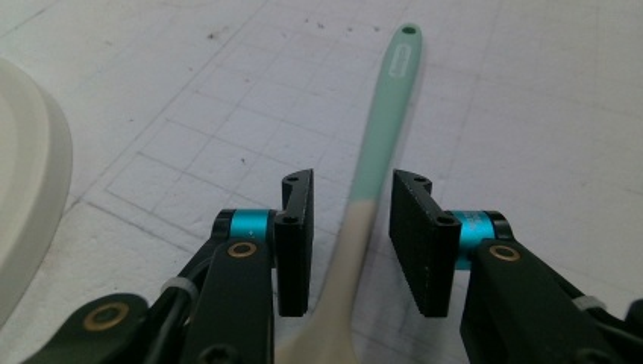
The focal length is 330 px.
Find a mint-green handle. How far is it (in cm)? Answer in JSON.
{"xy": [393, 87], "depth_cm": 14.8}
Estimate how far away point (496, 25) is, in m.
0.175
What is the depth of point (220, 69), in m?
0.163
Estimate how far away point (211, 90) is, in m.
0.155
